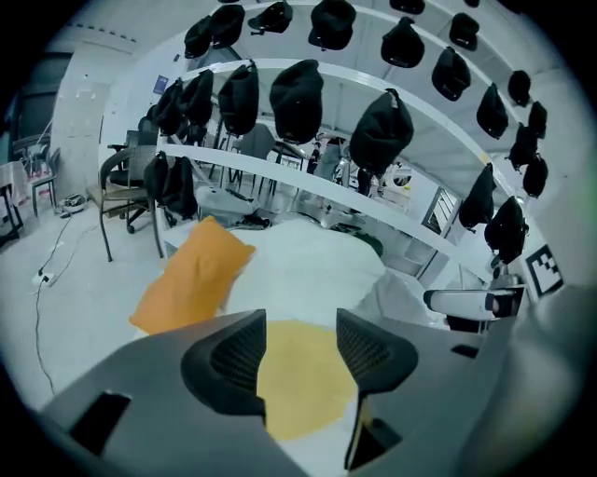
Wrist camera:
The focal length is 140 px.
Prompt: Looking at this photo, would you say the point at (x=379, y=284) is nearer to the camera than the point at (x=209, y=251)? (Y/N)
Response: N

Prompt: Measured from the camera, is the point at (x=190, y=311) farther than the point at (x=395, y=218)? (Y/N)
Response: N

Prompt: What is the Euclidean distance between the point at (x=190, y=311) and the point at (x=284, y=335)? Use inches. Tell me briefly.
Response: About 10.2 inches apart.

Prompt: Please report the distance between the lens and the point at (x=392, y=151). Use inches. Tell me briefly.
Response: Somewhere near 11.2 inches.

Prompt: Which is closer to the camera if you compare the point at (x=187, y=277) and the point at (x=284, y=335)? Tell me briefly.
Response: The point at (x=187, y=277) is nearer the lens.

